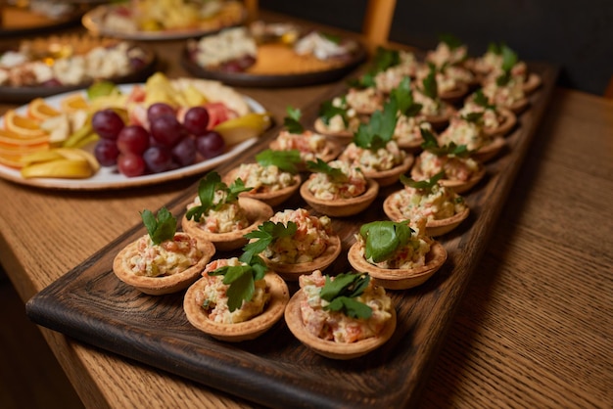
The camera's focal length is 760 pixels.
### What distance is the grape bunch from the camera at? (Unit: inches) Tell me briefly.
Roughly 26.0 inches.

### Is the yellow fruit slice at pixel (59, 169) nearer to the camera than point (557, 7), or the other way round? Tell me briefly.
The yellow fruit slice at pixel (59, 169) is nearer the lens.

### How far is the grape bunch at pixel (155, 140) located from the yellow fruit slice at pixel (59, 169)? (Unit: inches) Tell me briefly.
~3.3 inches

